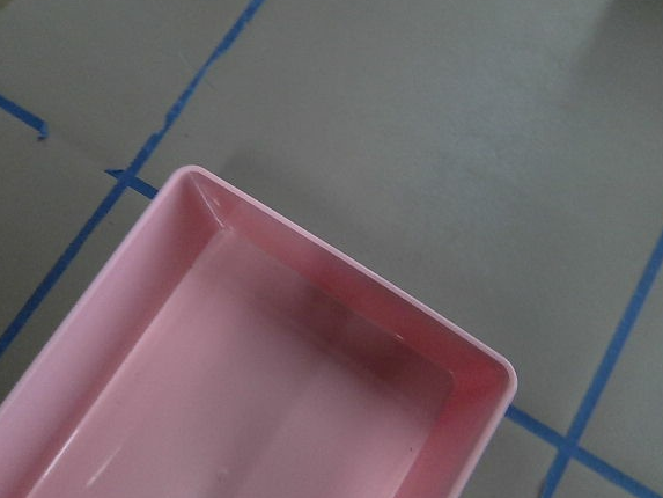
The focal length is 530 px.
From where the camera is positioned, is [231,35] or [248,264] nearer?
[248,264]

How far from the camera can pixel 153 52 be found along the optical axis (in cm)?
47.5

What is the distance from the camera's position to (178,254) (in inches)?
15.67

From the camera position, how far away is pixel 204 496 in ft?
1.273

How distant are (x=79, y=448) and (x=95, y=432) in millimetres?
16

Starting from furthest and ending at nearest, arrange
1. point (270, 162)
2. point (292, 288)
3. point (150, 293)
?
point (270, 162) → point (292, 288) → point (150, 293)

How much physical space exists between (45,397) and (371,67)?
36.0 cm

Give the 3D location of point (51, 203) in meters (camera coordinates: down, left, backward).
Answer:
(-0.038, 0.232, -0.443)

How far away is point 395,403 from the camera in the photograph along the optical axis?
403 millimetres

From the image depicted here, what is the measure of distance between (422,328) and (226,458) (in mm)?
175

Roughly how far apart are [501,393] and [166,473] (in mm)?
247

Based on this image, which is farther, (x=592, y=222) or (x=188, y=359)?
(x=592, y=222)

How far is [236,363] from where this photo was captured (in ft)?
1.346

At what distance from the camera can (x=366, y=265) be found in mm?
430

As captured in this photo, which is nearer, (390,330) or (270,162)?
(390,330)

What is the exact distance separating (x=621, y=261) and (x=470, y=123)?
16.7 cm

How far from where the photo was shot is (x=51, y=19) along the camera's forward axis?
19.02 inches

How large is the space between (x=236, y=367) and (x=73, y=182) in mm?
208

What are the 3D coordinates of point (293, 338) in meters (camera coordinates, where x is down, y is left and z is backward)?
(0.070, 0.030, -0.415)

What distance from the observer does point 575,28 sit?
48.0 centimetres

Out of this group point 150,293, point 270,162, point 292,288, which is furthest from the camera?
point 270,162

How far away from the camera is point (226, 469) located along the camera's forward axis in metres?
0.392

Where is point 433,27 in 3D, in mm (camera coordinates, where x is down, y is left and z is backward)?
(-199, -91, -481)
